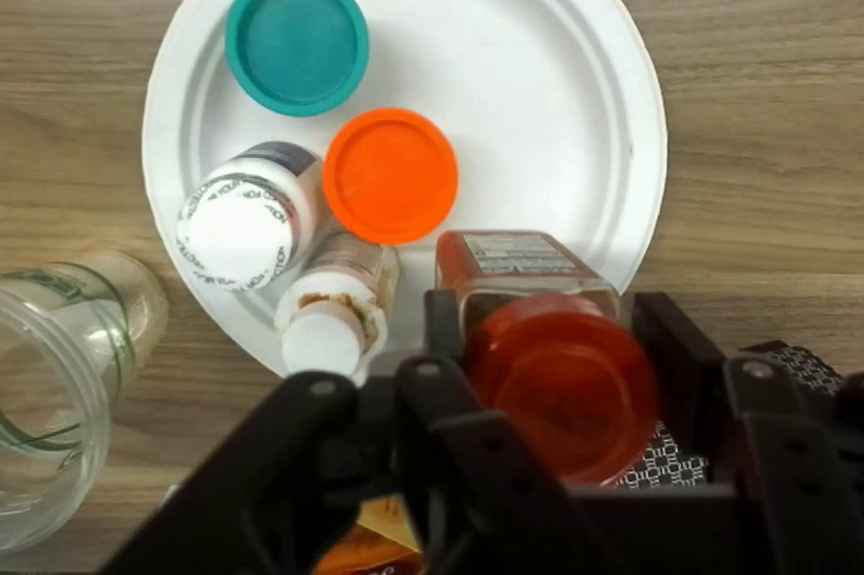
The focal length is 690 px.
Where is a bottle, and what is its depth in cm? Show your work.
Pixel: (333, 309)
Endpoints: (283, 295), (388, 316)
Size in pixels = √((388 - 283)² + (316 - 295)²) = 107 px
True size ≈ 3.8 cm
Depth = focal length × true size / size in pixels = 690 × 3.8 / 107 = 24.5 cm
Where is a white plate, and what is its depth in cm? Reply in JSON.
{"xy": [506, 42], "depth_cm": 29.4}
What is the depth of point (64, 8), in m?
0.298
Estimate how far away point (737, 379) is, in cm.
12.3
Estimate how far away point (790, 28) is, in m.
0.291
